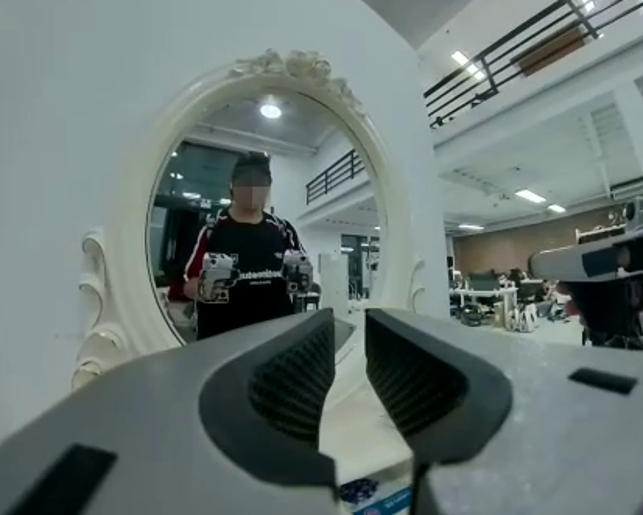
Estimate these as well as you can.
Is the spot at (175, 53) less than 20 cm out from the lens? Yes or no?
No
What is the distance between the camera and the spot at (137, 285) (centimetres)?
About 29.8 cm from the camera.
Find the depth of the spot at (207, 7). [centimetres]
Somewhere near 30.5 cm.
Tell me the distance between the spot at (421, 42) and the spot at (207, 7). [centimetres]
Roughly 428.5 cm in a straight line.
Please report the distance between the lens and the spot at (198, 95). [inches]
About 12.1 in.
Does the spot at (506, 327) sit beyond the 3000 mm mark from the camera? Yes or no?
Yes
